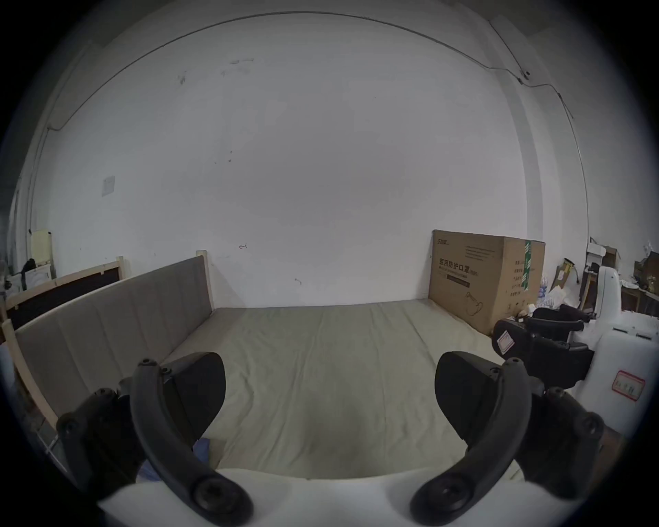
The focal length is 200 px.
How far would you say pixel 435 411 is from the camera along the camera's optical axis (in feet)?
1.276

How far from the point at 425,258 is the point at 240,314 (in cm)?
126.1

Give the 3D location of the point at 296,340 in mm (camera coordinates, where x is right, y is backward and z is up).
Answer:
(-146, -807, -335)

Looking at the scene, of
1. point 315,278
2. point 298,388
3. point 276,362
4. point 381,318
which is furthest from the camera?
point 315,278

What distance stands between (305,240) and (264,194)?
14.62 inches

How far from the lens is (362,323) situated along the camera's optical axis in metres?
0.962

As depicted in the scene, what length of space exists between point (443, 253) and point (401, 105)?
108.1 centimetres

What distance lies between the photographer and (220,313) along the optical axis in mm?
1057

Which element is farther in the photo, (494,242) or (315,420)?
(494,242)

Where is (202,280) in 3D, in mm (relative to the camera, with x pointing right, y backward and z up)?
(-748, -993, -92)

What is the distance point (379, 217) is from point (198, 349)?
1201mm

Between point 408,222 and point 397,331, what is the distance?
2.326 ft

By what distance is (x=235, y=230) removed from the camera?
1.076 m

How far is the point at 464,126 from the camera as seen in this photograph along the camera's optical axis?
1.065m

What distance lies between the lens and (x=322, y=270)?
1.183m

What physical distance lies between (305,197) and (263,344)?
0.817 m

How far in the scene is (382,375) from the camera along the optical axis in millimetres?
575

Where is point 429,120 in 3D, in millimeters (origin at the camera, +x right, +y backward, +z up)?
(724, -1049, 1047)

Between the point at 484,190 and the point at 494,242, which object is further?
the point at 484,190

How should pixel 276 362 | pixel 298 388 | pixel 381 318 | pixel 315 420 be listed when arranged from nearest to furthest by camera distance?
pixel 315 420 < pixel 298 388 < pixel 276 362 < pixel 381 318

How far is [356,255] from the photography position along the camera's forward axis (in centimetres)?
119.2

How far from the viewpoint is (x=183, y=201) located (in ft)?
3.254
